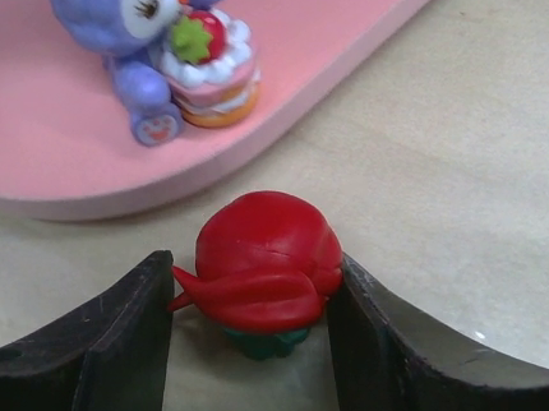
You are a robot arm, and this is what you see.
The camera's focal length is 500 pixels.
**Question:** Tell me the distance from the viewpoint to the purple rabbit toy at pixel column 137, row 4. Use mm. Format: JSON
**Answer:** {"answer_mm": 105}

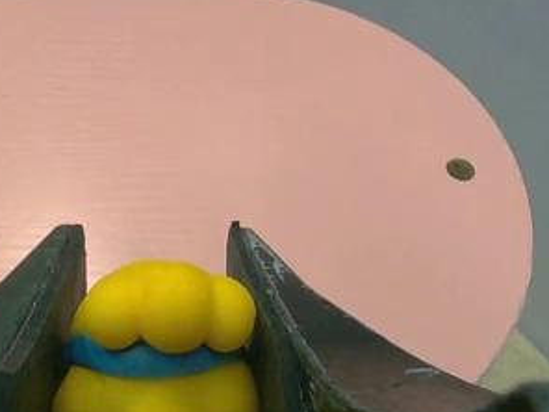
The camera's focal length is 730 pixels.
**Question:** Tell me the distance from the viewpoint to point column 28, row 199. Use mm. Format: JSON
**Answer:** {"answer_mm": 203}

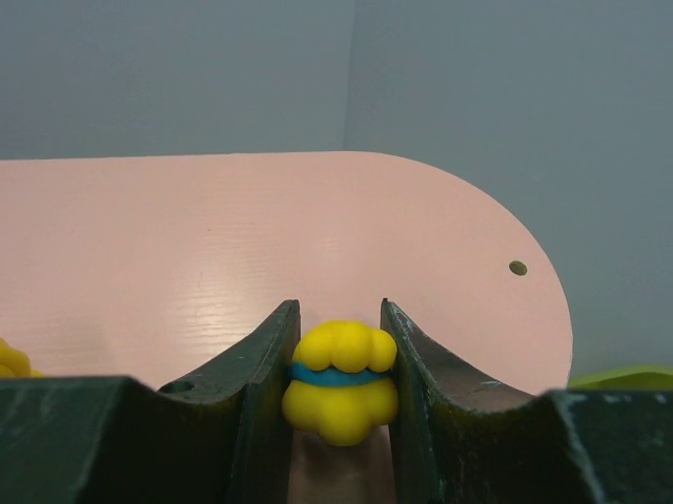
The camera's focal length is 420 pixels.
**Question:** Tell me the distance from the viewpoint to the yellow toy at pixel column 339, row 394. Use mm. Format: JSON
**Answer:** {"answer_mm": 98}

